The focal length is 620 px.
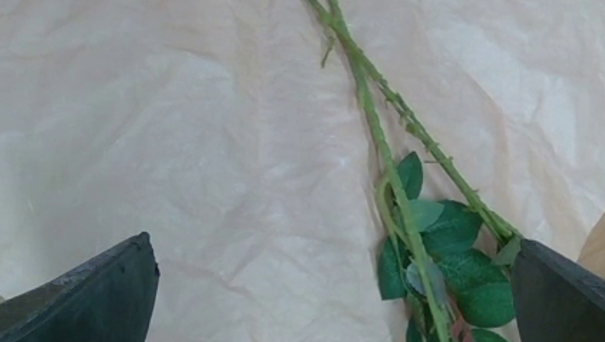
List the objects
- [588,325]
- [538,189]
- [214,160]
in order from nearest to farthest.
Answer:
[588,325] < [214,160] < [538,189]

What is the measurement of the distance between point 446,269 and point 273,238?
3.90 inches

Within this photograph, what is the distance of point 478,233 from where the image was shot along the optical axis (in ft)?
1.16

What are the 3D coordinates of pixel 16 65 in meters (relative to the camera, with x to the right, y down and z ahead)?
(-0.132, -0.049, 0.294)

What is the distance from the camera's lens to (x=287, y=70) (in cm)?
34.5

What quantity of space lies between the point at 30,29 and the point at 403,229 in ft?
0.70

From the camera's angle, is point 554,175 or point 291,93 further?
point 554,175

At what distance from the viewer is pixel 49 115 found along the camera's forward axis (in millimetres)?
294

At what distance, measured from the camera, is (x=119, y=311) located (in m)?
0.12

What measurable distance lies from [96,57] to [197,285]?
0.401 ft

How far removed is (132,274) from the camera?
132 mm

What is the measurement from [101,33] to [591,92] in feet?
1.00

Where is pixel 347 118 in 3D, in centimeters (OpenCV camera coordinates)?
(2.6, -3.0, 35.3)

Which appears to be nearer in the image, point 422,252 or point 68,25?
point 68,25

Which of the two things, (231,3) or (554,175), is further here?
(554,175)

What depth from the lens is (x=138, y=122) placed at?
1.019 ft

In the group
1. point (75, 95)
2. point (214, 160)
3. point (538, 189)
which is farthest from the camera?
point (538, 189)

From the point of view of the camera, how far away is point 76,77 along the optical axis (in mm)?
302

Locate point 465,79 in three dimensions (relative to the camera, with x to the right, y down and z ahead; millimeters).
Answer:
(102, -57, 381)

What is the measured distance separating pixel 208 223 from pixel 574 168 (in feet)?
0.79

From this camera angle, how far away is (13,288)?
0.28 meters

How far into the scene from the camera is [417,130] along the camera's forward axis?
0.34m
